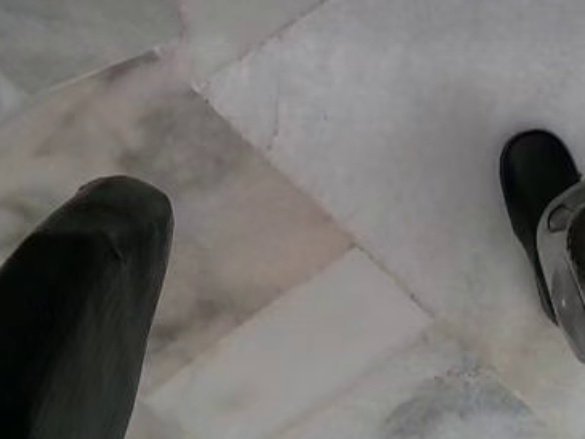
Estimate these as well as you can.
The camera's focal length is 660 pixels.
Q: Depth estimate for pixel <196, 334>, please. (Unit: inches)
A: 28.3 inches.
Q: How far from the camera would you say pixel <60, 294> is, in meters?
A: 0.068 meters.
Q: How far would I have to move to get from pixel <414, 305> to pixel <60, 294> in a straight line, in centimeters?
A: 61.0 centimeters.
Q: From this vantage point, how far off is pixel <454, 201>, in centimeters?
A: 62.6 centimeters.
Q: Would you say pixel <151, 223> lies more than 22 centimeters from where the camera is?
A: No.
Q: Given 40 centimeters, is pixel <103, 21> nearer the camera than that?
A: No.
